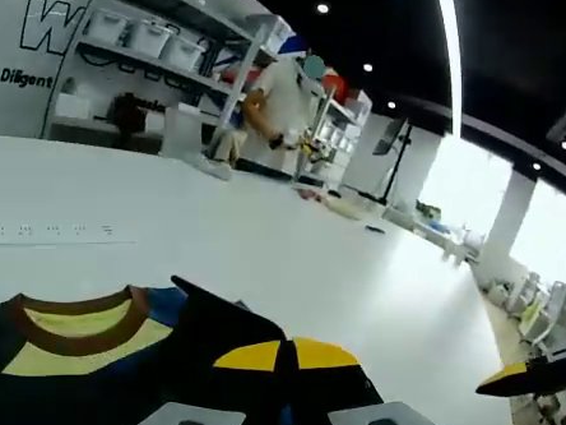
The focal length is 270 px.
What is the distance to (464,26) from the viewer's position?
1.95 metres

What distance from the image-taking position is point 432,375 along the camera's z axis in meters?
0.26

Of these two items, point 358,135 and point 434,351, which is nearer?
point 434,351

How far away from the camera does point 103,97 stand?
1705 mm

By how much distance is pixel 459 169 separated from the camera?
4.92 m

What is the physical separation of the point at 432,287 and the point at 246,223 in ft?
1.69

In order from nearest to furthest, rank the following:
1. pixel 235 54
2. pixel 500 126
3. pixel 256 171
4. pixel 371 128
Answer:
pixel 256 171
pixel 235 54
pixel 500 126
pixel 371 128

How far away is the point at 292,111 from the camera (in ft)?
4.59

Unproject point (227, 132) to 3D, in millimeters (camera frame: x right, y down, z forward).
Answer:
(-511, -740, 2381)

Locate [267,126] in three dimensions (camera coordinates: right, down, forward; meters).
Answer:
(-0.080, -0.427, 1.305)

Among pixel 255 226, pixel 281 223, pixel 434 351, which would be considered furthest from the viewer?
pixel 281 223

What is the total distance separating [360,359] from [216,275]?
20.8 cm

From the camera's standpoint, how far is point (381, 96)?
16.910ft

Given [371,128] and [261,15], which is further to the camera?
[371,128]

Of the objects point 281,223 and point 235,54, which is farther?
point 235,54

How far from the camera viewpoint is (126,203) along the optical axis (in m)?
0.43

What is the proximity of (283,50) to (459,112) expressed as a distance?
115.02 inches

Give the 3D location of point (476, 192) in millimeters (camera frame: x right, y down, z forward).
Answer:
(4116, -461, 4691)

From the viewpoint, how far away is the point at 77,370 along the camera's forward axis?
120mm

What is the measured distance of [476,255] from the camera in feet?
15.04

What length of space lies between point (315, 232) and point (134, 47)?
178.9 centimetres

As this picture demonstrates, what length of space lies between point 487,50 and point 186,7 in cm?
327.9

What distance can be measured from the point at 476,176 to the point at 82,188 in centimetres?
628.6
